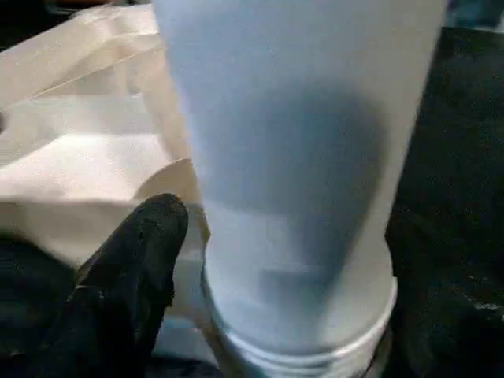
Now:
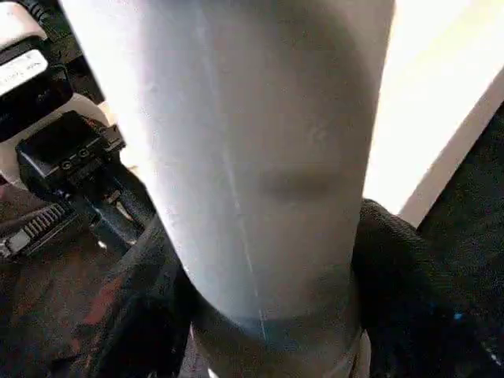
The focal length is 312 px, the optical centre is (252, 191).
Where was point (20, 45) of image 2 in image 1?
out of view
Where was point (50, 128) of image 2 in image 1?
out of view
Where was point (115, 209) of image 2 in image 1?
out of view
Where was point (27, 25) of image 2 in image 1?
out of view
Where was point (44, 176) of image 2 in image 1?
out of view
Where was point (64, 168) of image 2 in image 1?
out of view
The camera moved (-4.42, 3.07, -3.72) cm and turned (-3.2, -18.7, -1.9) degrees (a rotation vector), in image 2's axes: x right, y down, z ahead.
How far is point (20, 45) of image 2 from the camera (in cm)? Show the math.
In image 1: out of view, so can't triangulate
Depth by eye ~ 14.4 cm
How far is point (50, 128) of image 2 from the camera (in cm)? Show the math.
In image 1: out of view, so can't triangulate
Depth by eye ~ 18.6 cm
